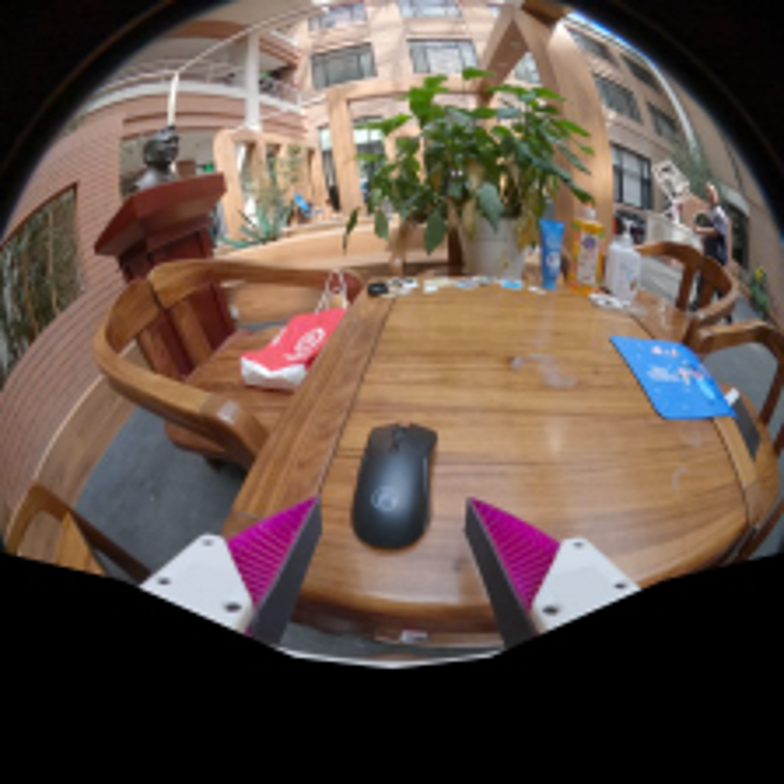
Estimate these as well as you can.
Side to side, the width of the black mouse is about fifty-three millimetres.
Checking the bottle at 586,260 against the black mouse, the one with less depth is the black mouse.
